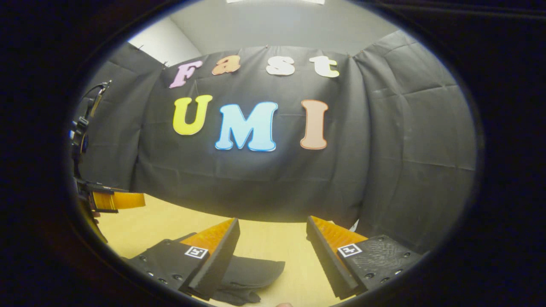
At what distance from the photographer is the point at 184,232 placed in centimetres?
40.7

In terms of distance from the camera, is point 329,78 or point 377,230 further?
point 329,78

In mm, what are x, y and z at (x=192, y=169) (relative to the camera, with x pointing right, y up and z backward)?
(-578, -101, -838)

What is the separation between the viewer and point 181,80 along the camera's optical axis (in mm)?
960

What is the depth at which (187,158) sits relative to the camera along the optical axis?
2.792 ft

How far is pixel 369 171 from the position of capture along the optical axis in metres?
0.64

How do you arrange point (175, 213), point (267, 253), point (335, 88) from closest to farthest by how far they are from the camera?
1. point (267, 253)
2. point (175, 213)
3. point (335, 88)

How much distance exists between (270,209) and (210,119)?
78.6 centimetres

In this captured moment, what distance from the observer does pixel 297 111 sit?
77.0cm

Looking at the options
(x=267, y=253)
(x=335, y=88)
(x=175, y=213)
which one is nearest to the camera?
(x=267, y=253)

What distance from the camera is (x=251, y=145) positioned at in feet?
2.57

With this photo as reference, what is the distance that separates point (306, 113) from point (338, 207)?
0.66 meters

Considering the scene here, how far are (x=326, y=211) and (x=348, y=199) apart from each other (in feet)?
0.51

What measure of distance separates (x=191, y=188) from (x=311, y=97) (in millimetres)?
1070

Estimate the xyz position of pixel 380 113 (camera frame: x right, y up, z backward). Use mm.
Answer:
(620, 291, -580)

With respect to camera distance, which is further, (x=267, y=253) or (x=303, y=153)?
(x=303, y=153)

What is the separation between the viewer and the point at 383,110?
0.56m

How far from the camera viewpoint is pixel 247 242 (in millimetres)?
445

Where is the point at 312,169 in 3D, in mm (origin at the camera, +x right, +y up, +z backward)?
(216, -75, -744)

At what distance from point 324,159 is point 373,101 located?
0.55 m

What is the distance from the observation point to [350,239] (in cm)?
7.5

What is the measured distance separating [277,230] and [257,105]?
807 mm

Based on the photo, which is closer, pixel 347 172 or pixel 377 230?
pixel 377 230
